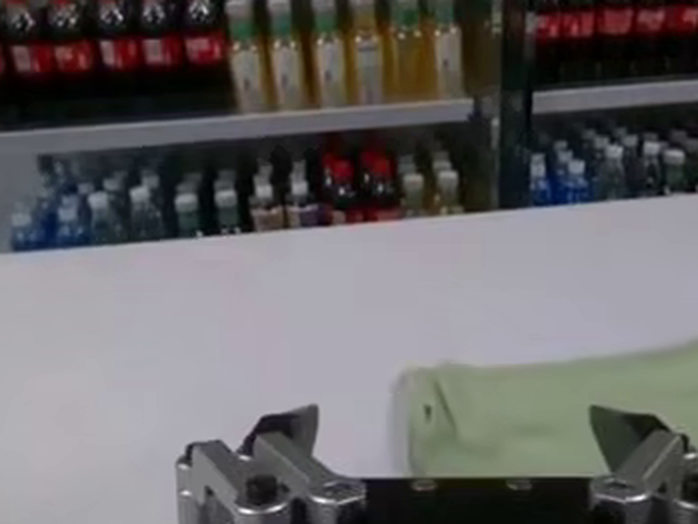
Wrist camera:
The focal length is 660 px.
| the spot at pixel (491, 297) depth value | 0.44 metres |
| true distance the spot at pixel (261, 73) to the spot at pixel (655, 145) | 0.80 metres |
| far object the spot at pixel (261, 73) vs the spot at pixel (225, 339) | the spot at pixel (261, 73) |
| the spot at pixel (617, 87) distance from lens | 1.22 metres |
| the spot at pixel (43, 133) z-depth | 1.19 metres |
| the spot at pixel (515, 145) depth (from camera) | 1.17 metres |
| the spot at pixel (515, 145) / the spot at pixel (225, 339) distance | 0.88 metres |
